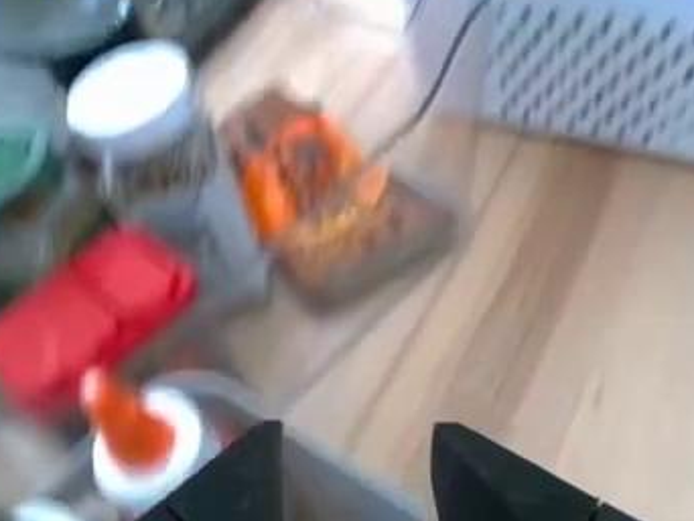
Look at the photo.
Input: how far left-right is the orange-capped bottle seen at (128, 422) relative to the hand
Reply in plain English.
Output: The lateral move that lines the hand up with the orange-capped bottle seen at (128, 422) is 4.7 cm left.
